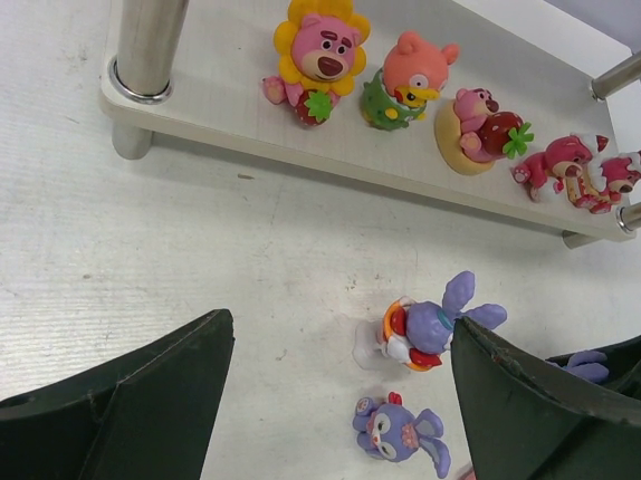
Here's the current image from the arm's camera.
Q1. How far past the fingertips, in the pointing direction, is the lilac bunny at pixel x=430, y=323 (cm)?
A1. 6.9

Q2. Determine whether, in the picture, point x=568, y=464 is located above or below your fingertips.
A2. below

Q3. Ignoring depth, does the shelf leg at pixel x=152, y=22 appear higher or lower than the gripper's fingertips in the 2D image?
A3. higher

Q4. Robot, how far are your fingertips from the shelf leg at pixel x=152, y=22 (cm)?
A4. 15.1

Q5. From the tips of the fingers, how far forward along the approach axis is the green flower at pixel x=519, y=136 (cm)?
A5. 18.2

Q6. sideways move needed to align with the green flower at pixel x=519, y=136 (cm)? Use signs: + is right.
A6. 11.5

